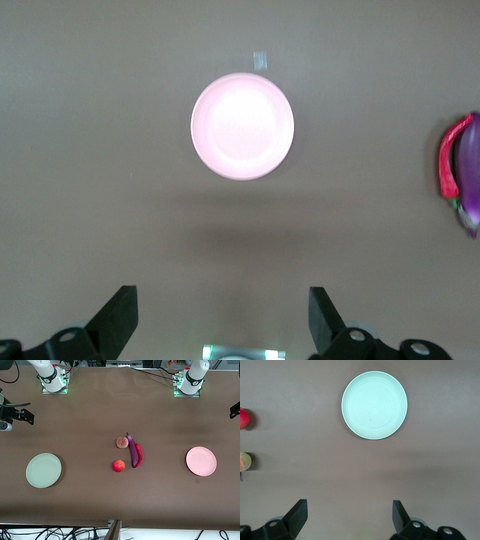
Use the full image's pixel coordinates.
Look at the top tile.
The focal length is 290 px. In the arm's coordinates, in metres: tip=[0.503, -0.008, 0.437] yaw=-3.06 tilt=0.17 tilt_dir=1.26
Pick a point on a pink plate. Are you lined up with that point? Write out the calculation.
Pink plate: at (242, 126)
Spot straight below the gripper: (251, 162)
Error right in the picture: about -0.016 m
Error up in the picture: about 0.070 m
Picture right, in the arm's axes = (cos(yaw), sin(yaw)) = (cos(-3.06), sin(-3.06)) = (-0.997, -0.082)
Picture up, in the arm's axes = (-sin(yaw), cos(yaw)) = (0.082, -0.997)
Move = error right * picture right + error up * picture up = -0.016 * (-0.997, -0.082) + 0.070 * (0.082, -0.997) = (0.022, -0.068) m
Target = tip + move = (0.503, -0.008) + (0.022, -0.068) = (0.525, -0.076) m
Distance to move = sqrt(0.022^2 + (-0.068)^2) = 0.071 m
Lined up (within 0.02 m)? 0.071 >= 0.02, so no
